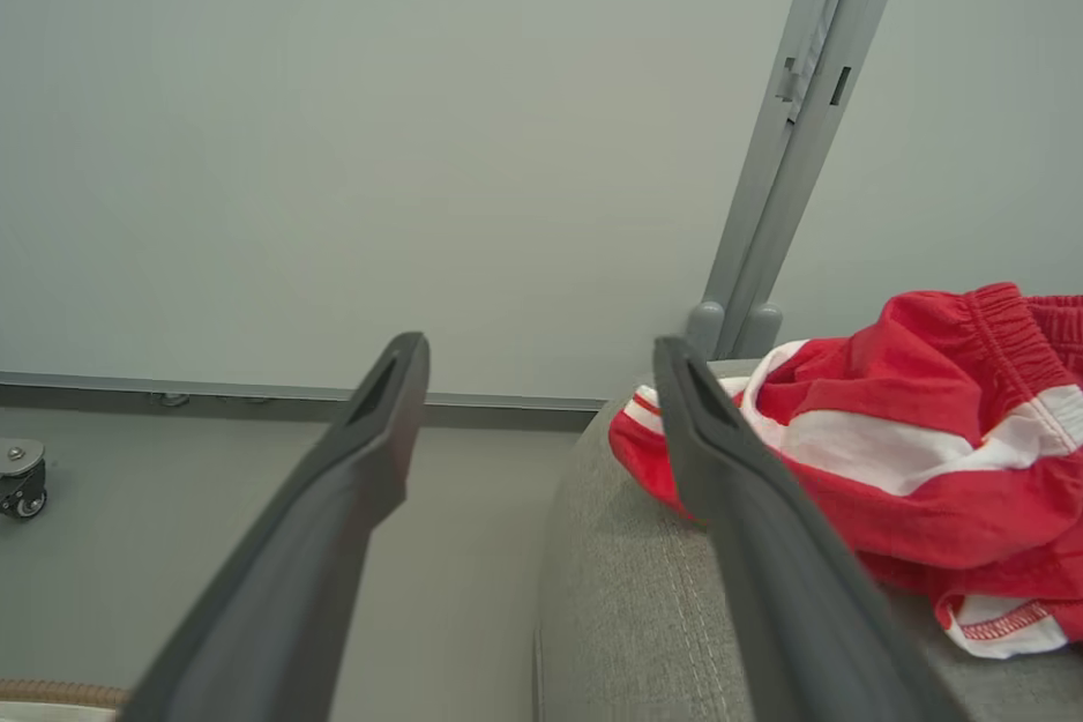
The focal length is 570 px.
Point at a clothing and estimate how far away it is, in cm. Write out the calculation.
Location: (1016, 443)
Edge pixels: (992, 285), (992, 657)
Apparent size = 657 − 285 = 372 px
Actual size ≈ 13.9 cm
Depth = focal length × actual size ÷ apparent size = 570 × 13.9 ÷ 372 = 21.3 cm
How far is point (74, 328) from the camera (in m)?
0.647
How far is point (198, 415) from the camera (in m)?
0.756
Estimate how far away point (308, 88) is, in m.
0.517
